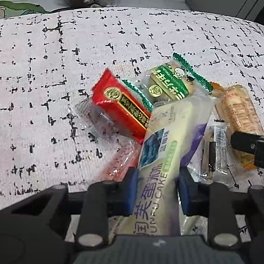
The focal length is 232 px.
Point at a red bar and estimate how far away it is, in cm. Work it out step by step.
Position in the image: (120, 109)
Edge pixels: (111, 119), (133, 96)
Span in pixels = sqrt((133 - 111)**2 + (119 - 96)**2) = 32 px
True span ~ 2.6 cm
Distance = focal length * true span / span in pixels = 232 * 2.6 / 32 = 18.9 cm
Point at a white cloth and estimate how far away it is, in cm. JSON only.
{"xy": [130, 41], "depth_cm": 27.9}
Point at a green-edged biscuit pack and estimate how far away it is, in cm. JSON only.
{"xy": [176, 84], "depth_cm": 23.6}
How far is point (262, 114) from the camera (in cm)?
26.7
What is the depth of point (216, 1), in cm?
116.2
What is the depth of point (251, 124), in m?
0.234
